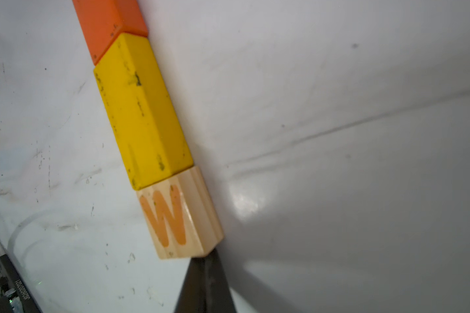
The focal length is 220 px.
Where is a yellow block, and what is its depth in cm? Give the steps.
Position in the image: (137, 102)
Edges: (114, 42), (164, 179)
Size in pixels = sqrt((164 - 114)**2 + (179 - 42)**2) = 146 px
Actual size ~ 5.5 cm
Depth = focal length * actual size / size in pixels = 220 * 5.5 / 146 = 8.3 cm
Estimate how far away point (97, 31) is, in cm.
9.4
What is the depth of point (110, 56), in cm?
9.1
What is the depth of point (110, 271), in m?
0.155
